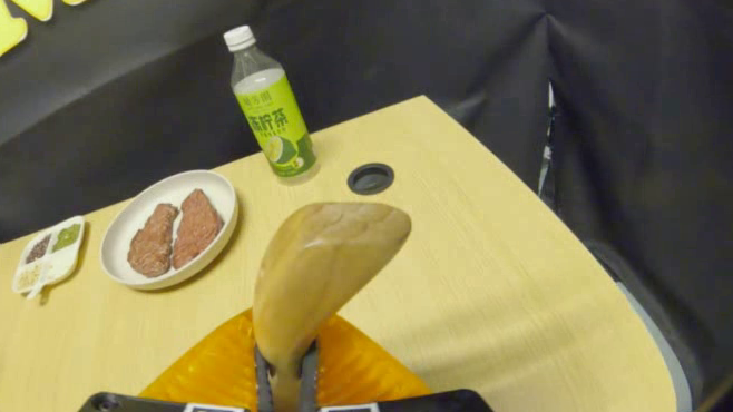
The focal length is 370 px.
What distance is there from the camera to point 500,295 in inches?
10.84

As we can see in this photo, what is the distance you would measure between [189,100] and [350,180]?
1.167 ft

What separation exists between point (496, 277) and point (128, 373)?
1.178ft

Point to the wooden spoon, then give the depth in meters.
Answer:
(325, 271), 0.083 meters

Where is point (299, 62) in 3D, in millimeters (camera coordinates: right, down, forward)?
(-109, -283, 570)

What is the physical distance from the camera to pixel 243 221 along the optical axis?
0.406 metres

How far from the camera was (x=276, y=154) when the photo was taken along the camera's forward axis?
0.405 metres

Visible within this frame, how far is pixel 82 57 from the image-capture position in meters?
0.412

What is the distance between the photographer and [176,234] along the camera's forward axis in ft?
1.270

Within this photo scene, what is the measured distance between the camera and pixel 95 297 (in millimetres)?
343

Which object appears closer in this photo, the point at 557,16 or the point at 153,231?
the point at 153,231

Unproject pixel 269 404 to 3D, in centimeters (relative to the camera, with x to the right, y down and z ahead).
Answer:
(-2.1, 6.0, 7.8)

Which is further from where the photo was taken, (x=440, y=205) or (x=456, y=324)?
(x=440, y=205)

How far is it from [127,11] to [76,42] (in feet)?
0.379

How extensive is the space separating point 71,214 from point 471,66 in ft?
3.088

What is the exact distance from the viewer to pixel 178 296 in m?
0.335

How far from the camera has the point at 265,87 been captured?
1.138ft

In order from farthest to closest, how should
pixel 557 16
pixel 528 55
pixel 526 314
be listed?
pixel 528 55 → pixel 557 16 → pixel 526 314
